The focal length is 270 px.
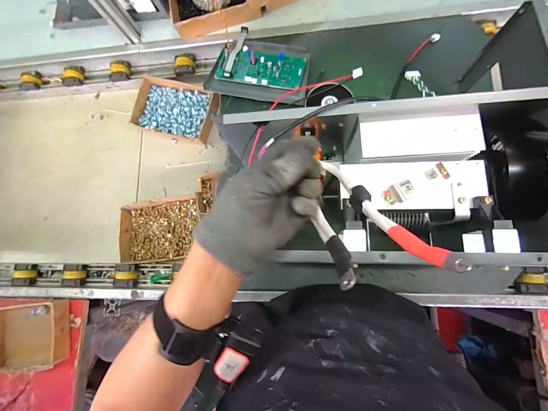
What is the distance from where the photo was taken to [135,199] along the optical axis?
0.742m

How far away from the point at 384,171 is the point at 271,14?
1.818 feet

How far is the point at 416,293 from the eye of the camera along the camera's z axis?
52.1cm

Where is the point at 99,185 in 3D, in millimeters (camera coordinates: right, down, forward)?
(-497, -57, 765)

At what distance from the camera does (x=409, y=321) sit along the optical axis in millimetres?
349

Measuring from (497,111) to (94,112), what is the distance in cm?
98.1

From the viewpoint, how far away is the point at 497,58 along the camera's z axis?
439mm

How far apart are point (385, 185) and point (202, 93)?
579 millimetres

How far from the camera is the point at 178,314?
0.788ft

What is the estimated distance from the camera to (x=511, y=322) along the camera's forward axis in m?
0.583

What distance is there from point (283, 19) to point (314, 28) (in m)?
0.084

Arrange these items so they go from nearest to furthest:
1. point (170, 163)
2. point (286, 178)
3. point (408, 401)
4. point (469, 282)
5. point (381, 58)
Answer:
point (408, 401) < point (286, 178) < point (469, 282) < point (381, 58) < point (170, 163)

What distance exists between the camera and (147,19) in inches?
28.34

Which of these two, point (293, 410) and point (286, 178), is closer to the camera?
point (293, 410)

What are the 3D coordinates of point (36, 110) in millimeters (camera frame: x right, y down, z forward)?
(-748, -301, 846)

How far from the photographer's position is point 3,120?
2.779 ft

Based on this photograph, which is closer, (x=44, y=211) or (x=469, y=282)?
(x=469, y=282)

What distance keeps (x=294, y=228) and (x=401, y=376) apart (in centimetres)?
14.2

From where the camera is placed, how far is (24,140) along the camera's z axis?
84.5 cm

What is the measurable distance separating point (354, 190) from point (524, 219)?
286 millimetres

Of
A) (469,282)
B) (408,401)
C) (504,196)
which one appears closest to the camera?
(408,401)

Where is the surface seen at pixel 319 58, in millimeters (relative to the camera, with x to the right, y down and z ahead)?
(106, -342, 627)

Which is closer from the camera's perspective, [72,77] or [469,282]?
[469,282]
